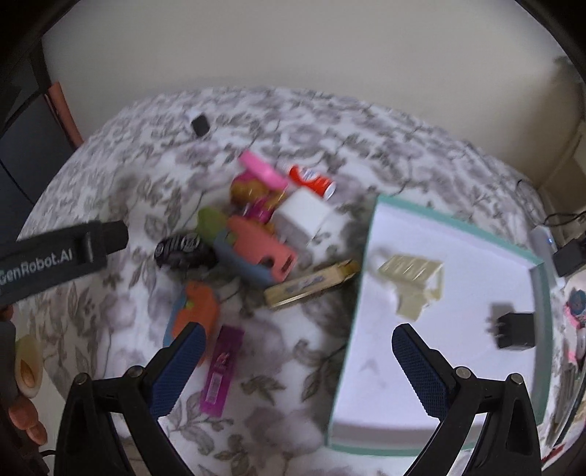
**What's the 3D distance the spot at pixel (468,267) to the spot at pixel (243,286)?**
Around 0.246 m

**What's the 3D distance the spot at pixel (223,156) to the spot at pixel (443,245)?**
Around 0.309 m

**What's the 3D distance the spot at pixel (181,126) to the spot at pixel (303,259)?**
Around 0.372 m

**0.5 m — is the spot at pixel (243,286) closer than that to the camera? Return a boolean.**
True

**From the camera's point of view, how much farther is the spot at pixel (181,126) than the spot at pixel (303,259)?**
Around 0.131 m

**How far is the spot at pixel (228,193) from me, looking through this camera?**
Around 0.253 m

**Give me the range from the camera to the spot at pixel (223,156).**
Around 0.286 m

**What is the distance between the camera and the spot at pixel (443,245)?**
Around 0.217 m

